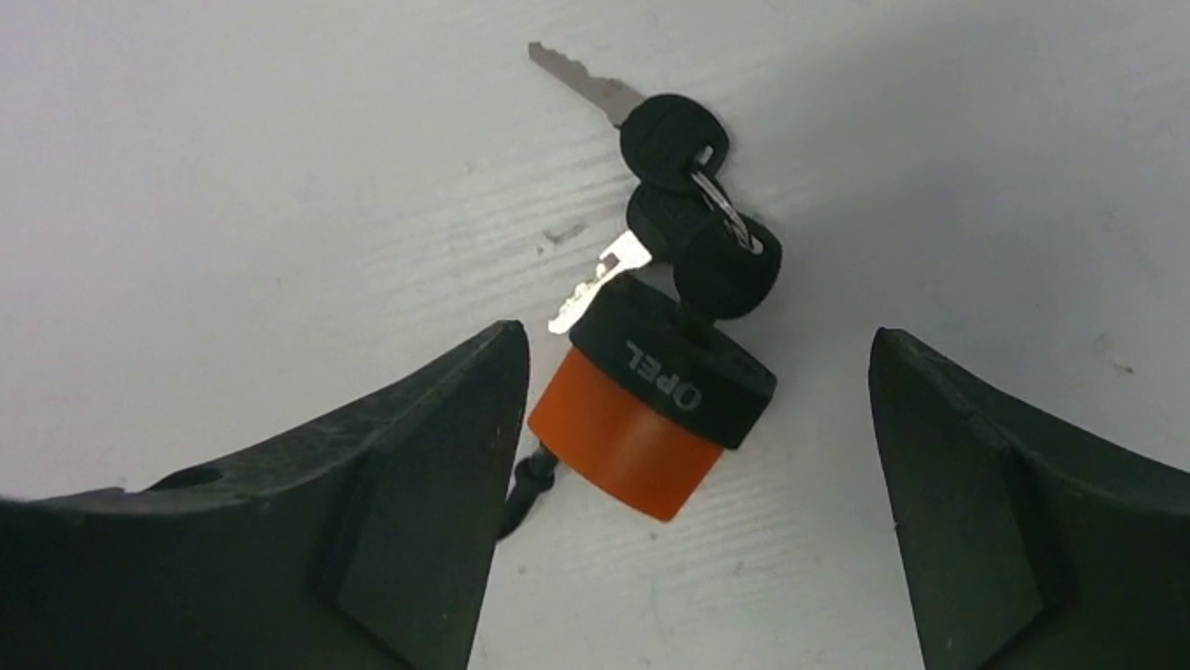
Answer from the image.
How wide must the gripper open to fit around the padlock? 4.1 cm
what depth is the small silver key located at (626, 255) at 18.1 cm
Depth estimate for the padlock, please. 16.4 cm
